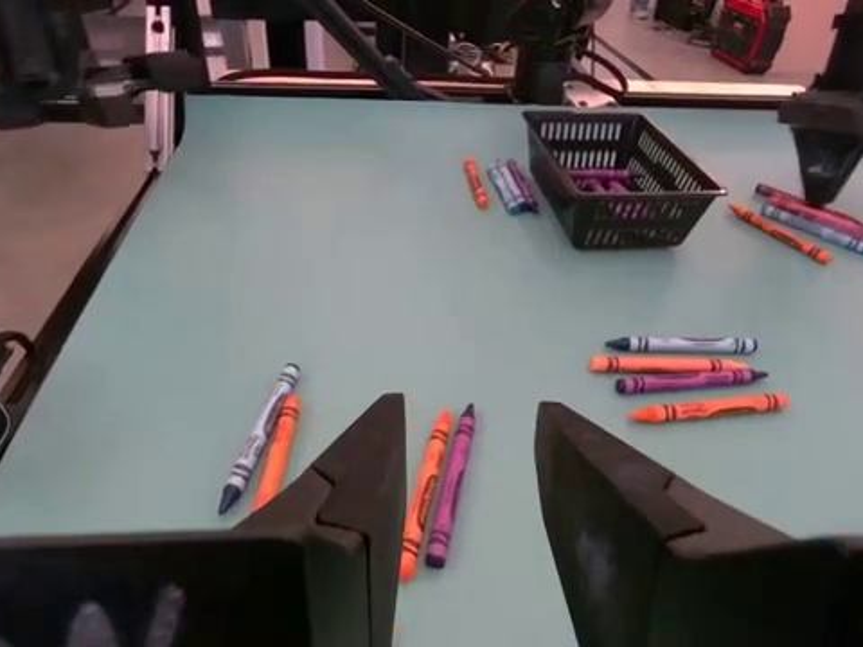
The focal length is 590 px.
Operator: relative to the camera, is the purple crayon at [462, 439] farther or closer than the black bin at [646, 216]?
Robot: closer
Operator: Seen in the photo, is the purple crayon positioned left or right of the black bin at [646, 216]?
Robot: left
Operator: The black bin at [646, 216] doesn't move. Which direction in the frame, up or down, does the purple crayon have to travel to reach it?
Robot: up
